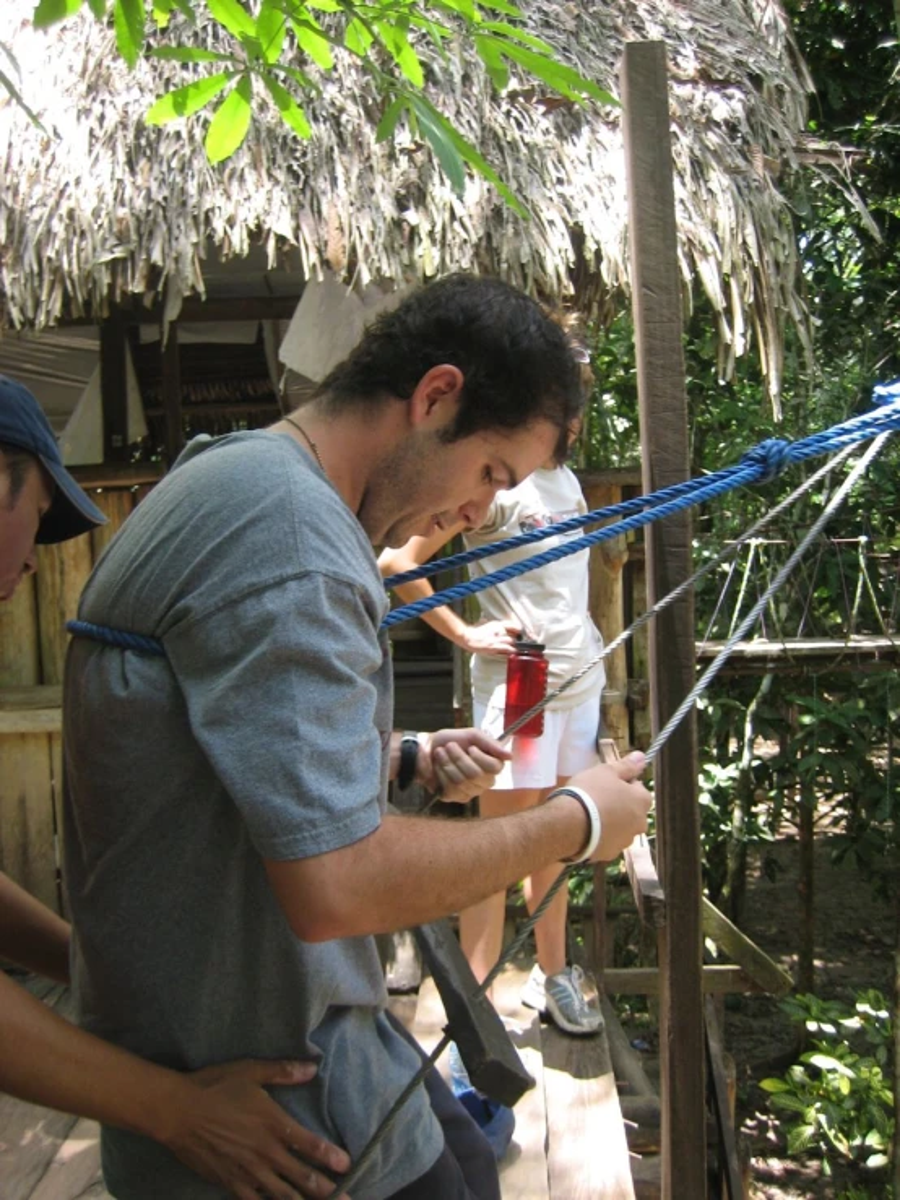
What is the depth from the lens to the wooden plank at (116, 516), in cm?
414.8
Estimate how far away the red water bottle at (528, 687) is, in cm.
251.6
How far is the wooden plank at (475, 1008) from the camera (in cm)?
137.4
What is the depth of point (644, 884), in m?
2.037
